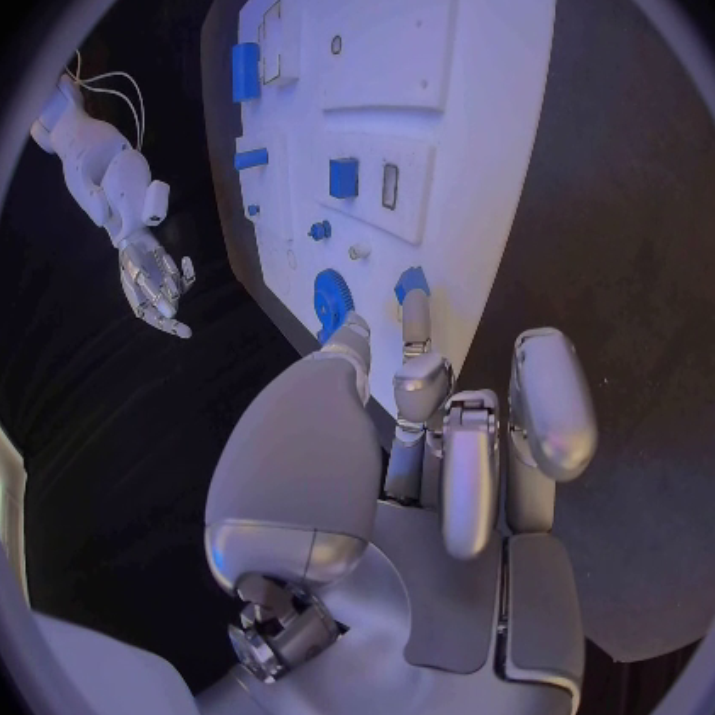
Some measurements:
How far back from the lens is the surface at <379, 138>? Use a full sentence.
The distance between the lens and the surface at <379, 138> is 12.5 cm.

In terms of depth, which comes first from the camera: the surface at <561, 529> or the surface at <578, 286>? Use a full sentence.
Looking at the surface at <561, 529> and the surface at <578, 286>, the camera sits closer to the surface at <578, 286>.

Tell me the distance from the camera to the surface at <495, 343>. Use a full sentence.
The distance between the lens and the surface at <495, 343> is 13.7 cm.

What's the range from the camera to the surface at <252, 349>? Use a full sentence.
In this image, the depth of the surface at <252, 349> is roughly 94.5 cm.

